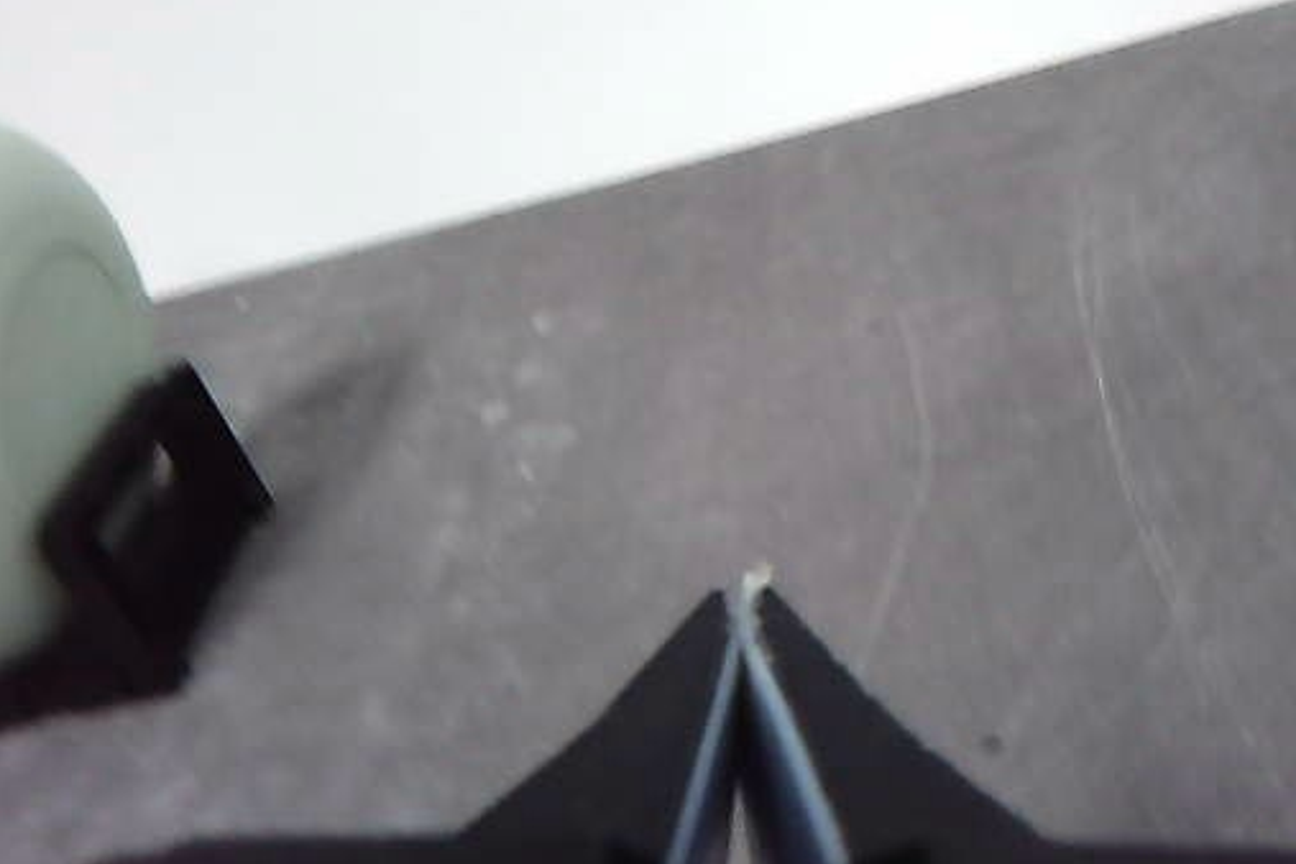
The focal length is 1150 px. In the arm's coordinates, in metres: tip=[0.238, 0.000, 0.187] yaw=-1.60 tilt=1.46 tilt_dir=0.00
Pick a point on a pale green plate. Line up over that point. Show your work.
Pale green plate: at (1, 412)
Spot straight below the gripper: below the picture
Gap right in the picture ~ -0.263 m
Gap up in the picture ~ 0.228 m
Picture right, in the arm's axes = (cos(yaw), sin(yaw)) = (cos(-1.60), sin(-1.60)) = (-0.029, -1.000)
Picture up, in the arm's axes = (-sin(yaw), cos(yaw)) = (1.000, -0.029)
Move = gap right * picture right + gap up * picture up = -0.263 * (-0.029, -1.000) + 0.228 * (1.000, -0.029) = (0.236, 0.256) m
Target = tip + move = (0.238, 0.000) + (0.236, 0.256) = (0.474, 0.256) m
Length of the move = sqrt(0.236**2 + 0.256**2) = 0.348 m
Lined up to begin with (within 0.02 m)? 0.348 >= 0.02, so no
